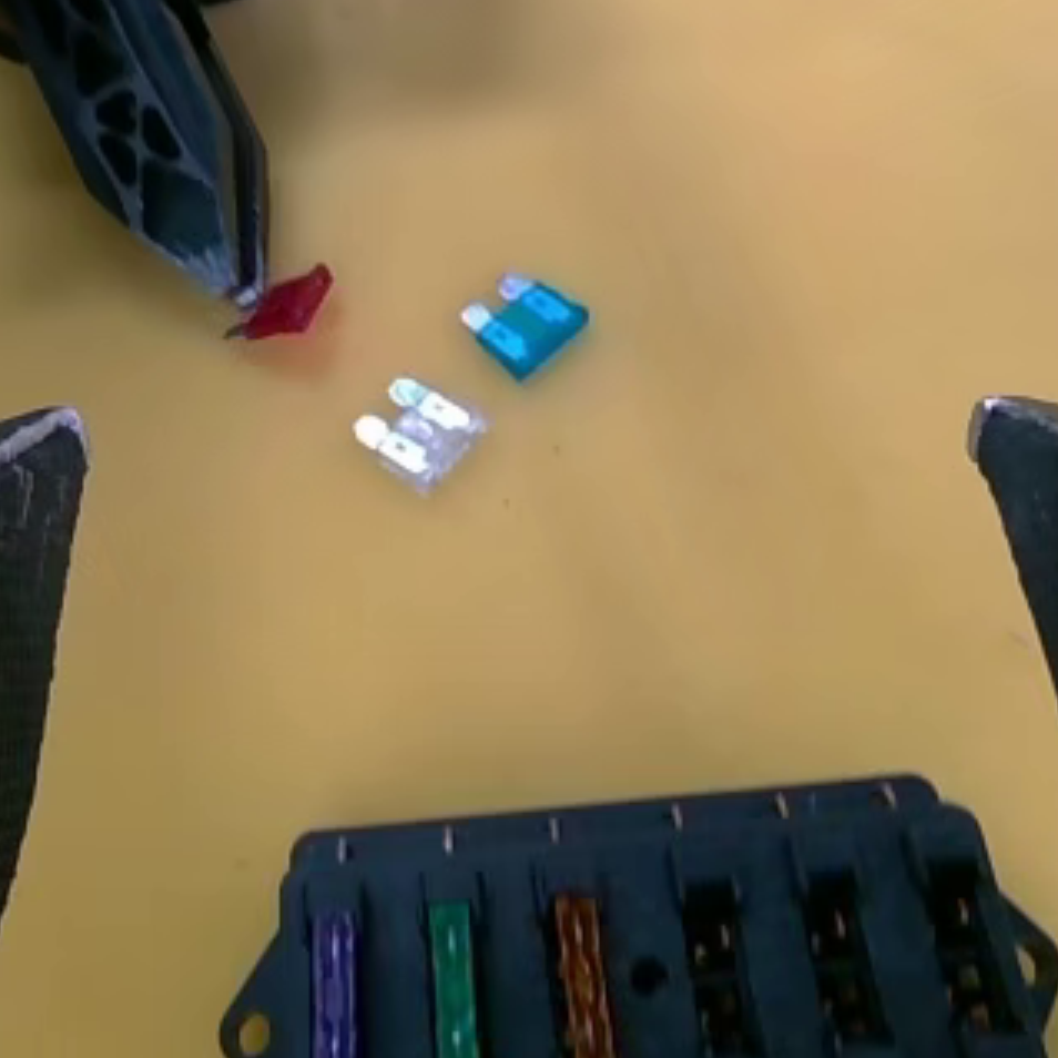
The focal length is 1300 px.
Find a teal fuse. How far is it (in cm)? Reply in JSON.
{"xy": [530, 327], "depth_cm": 23.6}
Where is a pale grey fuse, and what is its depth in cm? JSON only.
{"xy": [417, 437], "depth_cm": 22.9}
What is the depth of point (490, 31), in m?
0.287
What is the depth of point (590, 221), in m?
0.256
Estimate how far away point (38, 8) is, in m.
0.250
